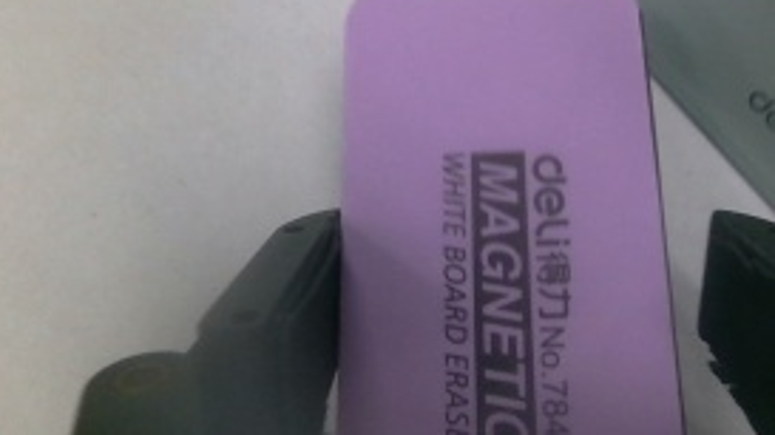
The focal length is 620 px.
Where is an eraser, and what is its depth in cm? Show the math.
Position in the image: (495, 86)
Edge pixels: (344, 262), (665, 262)
Apparent span = 665 - 344 = 321 px
Real span ~ 4.7 cm
Depth = focal length * real span / apparent span = 620 * 4.7 / 321 = 9.1 cm
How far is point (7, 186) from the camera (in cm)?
13.1
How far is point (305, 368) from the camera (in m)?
0.073
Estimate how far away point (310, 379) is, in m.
0.075
